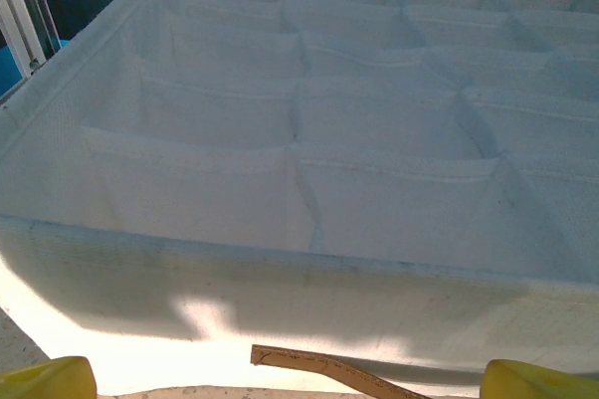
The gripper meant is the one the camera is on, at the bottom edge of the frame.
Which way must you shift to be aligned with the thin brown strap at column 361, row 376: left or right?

right

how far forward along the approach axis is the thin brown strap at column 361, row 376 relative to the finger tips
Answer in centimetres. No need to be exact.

2 cm

